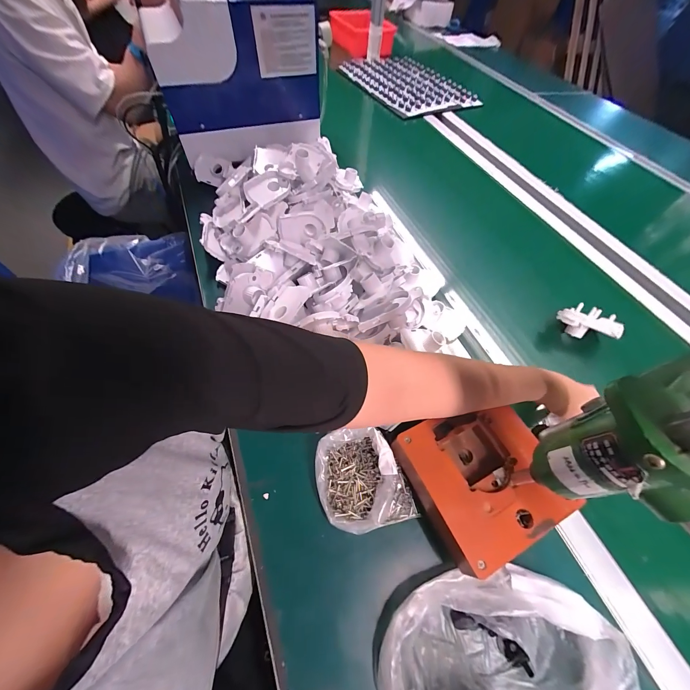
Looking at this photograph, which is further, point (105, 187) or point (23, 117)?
point (105, 187)

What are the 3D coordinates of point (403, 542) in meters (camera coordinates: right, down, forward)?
(0.069, 0.234, 0.347)

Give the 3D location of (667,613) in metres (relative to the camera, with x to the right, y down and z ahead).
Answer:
(0.708, 0.589, 0.644)

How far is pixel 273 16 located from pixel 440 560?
0.863 meters

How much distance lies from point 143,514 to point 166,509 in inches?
0.58

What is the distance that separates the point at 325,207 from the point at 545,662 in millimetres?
647

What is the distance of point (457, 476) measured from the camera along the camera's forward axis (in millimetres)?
326

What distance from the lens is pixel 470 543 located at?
0.294 m

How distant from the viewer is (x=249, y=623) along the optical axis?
1.497 feet

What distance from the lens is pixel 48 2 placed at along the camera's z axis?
57.3 centimetres

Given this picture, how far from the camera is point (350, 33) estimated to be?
41.46 inches

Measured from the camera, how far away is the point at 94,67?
2.080 ft

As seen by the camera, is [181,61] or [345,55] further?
[345,55]

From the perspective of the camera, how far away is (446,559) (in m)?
0.335

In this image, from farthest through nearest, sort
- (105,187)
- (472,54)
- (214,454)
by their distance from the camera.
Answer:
(472,54) → (105,187) → (214,454)

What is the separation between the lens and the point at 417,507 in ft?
1.184

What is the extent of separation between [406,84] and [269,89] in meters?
0.632

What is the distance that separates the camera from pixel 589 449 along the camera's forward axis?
0.617ft

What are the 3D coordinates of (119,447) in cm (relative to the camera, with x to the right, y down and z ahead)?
(-13.4, 6.1, 17.4)

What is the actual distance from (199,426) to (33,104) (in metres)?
0.966

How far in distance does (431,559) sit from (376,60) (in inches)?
60.12

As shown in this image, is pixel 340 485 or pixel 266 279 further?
pixel 266 279

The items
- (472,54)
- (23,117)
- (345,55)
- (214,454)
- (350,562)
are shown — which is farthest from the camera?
(472,54)
